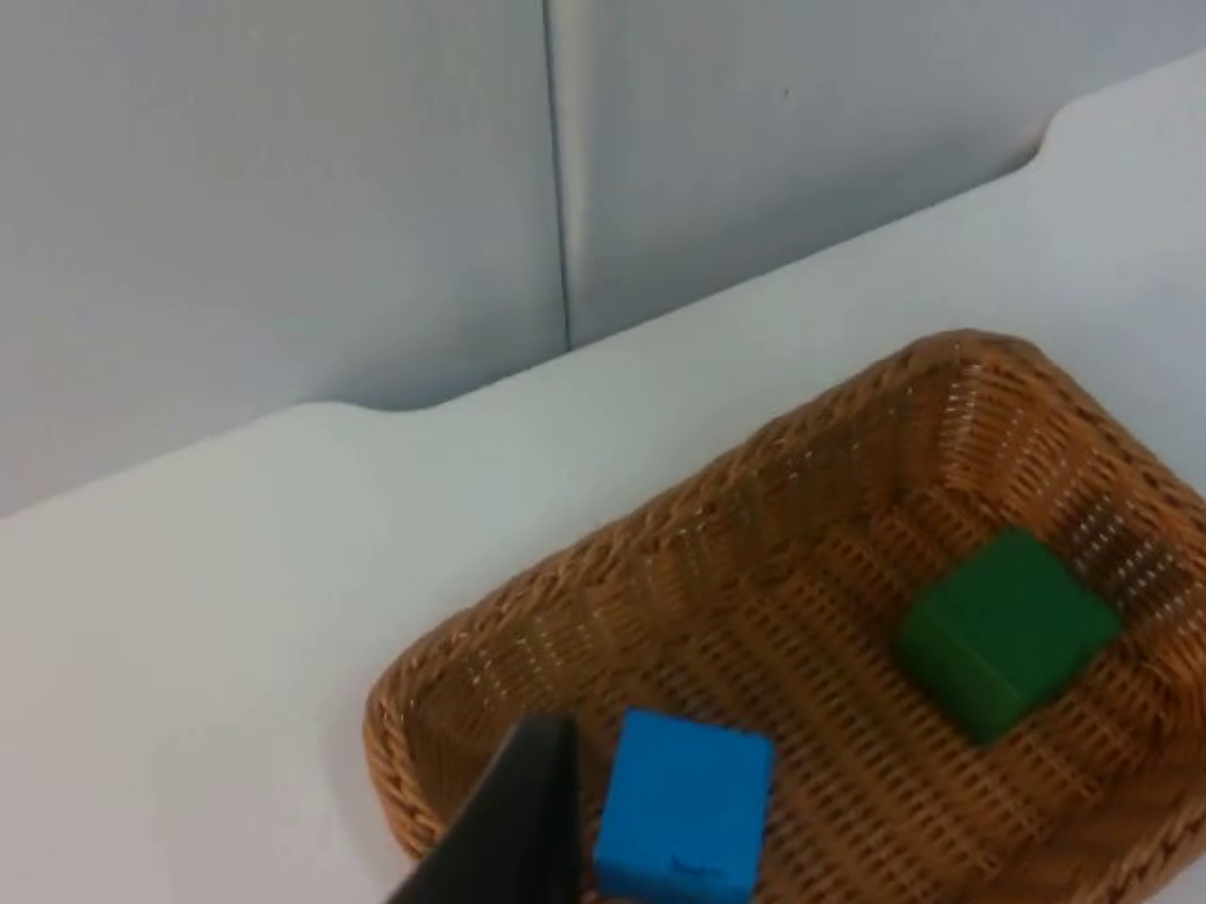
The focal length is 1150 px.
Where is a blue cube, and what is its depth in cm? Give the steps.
Position in the image: (683, 808)
Endpoints: (605, 800), (763, 827)
Span in the image = √((763 - 605)² + (827 - 800)²) = 160 px
Actual span ≈ 5.0 cm
Depth = focal length · actual span / span in the image = 1150 · 5.0 / 160 = 35.9 cm
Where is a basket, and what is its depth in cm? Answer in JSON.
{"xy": [660, 537], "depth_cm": 41.7}
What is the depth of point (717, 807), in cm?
36.5
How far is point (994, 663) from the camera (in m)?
0.389
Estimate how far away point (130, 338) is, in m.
0.448
